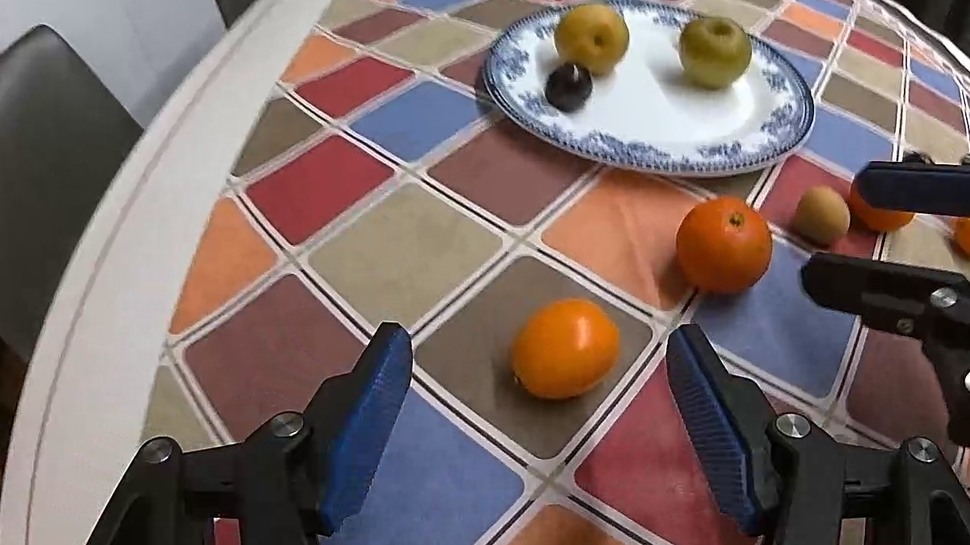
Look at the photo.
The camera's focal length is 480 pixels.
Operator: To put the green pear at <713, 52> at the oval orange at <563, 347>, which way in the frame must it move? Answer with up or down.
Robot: Down.
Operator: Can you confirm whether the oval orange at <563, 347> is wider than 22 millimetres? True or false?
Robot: True.
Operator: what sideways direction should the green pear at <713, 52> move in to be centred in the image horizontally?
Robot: Left.
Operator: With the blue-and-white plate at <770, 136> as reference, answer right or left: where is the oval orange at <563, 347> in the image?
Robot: Left.
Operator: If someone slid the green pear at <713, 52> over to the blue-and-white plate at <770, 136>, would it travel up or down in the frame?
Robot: Down.
